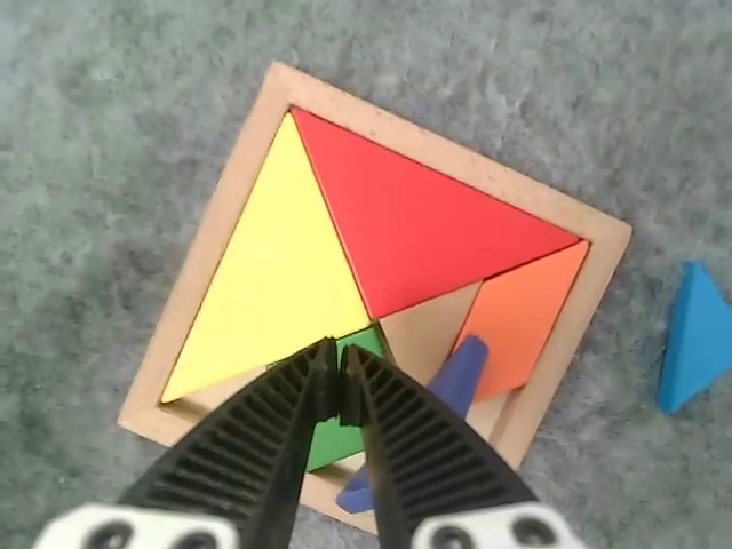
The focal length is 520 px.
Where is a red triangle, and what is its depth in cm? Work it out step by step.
Pixel: (423, 229)
Edges: (370, 316), (437, 172)
Span in the image = √((437 − 370)² + (316 − 172)²) = 159 px
Physical span ≈ 4.9 cm
Distance from the camera = focal length × physical span ÷ span in the image = 520 × 4.9 ÷ 159 = 16.0 cm
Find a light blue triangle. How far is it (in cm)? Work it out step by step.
Pixel: (692, 337)
Edges: (691, 398), (710, 274)
Span in the image = √((710 − 691)² + (398 − 274)²) = 125 px
Physical span ≈ 4.0 cm
Distance from the camera = focal length × physical span ÷ span in the image = 520 × 4.0 ÷ 125 = 16.6 cm
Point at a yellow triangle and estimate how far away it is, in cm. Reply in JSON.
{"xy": [275, 286], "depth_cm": 16.0}
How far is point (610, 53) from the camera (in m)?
0.17
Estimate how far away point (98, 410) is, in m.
0.17
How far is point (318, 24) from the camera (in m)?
0.17
